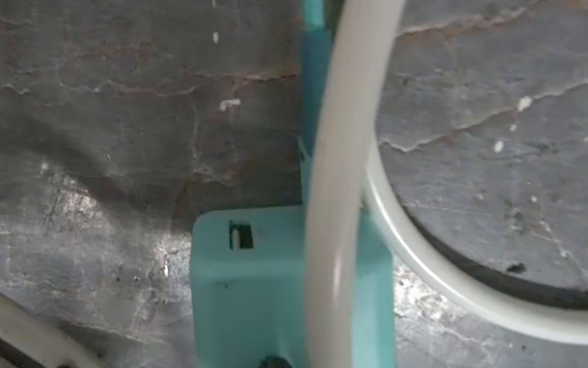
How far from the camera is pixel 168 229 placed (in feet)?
0.380

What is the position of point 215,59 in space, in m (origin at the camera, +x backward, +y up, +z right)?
(-0.102, 0.026, -0.017)

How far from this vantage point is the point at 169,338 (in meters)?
0.128

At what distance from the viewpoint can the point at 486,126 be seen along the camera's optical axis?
0.117 m

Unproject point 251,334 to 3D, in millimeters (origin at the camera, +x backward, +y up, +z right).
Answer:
(-97, -27, -9)

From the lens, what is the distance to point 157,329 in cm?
12.7

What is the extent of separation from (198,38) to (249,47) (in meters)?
0.011

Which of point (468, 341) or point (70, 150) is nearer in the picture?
point (70, 150)

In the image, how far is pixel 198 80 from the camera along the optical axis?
0.103m

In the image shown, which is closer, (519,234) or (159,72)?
(159,72)

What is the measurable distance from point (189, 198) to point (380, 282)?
0.045m

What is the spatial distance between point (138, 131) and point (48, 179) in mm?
26

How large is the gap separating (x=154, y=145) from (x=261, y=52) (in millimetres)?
32

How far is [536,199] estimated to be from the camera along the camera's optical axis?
12.6 centimetres

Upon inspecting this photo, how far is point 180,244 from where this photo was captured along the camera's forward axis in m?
0.118

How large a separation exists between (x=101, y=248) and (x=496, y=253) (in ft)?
0.314

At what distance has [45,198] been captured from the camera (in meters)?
0.108

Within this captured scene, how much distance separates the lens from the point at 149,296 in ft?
0.402

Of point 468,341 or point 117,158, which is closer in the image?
point 117,158

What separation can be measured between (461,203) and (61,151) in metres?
0.095

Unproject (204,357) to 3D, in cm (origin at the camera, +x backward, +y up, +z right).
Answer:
(-9.8, -3.3, -1.9)
